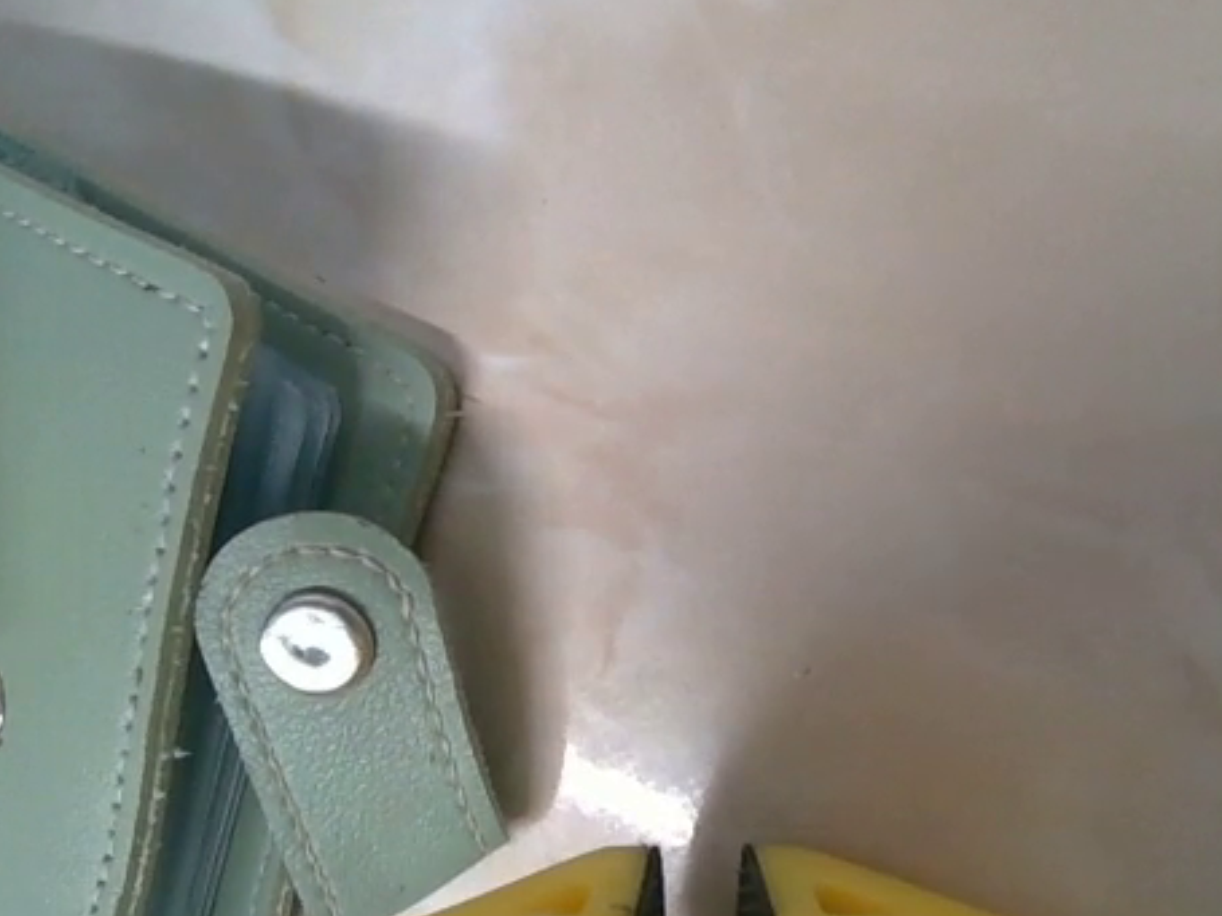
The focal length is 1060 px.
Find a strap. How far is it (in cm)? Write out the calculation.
Position in the image: (315, 621)
Opposite edges: (242, 756), (453, 676)
Span in the image = √((453 - 242)² + (756 - 676)²) = 226 px
Physical span ≈ 2.0 cm
Depth = focal length × physical span / span in the image = 1060 × 2.0 / 226 = 9.4 cm
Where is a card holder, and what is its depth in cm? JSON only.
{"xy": [89, 401], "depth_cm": 9.4}
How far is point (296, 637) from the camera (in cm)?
9.1
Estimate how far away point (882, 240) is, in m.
0.083
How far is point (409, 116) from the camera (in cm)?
10.1
